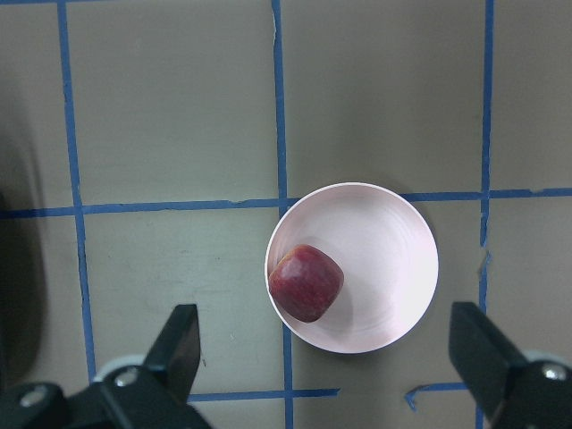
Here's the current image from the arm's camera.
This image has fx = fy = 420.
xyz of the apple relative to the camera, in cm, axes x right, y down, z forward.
1.4, 6.7, 42.2
